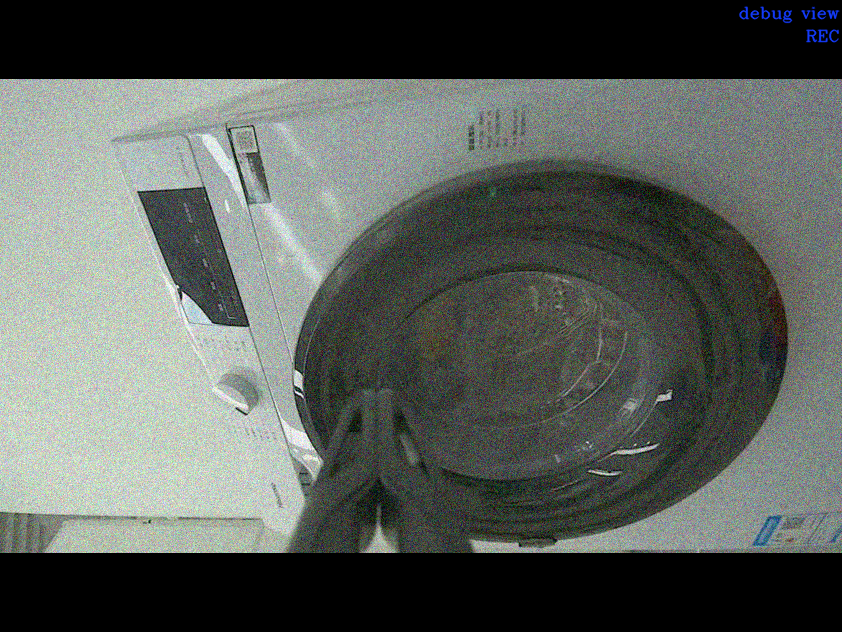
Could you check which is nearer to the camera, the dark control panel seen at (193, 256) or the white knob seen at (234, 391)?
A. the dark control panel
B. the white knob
A
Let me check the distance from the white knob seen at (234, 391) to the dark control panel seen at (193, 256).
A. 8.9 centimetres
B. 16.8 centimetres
B
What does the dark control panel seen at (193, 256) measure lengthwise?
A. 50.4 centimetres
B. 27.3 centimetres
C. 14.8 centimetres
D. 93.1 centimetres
C
